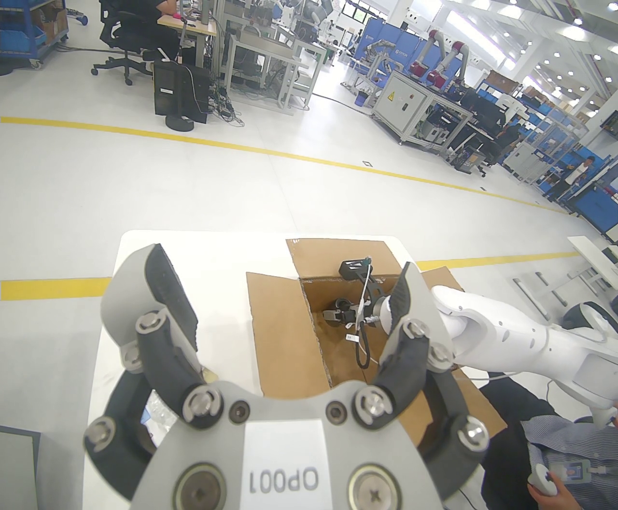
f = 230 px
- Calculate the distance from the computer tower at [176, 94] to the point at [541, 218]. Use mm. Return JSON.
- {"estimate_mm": 6873}
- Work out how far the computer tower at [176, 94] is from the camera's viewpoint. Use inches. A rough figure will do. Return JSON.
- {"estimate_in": 80}
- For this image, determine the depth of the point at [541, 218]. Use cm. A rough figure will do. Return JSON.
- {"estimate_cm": 455}
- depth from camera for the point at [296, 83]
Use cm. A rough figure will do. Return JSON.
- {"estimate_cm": 355}
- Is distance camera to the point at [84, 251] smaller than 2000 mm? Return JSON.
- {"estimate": true}
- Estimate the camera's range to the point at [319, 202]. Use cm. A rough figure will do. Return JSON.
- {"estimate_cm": 211}
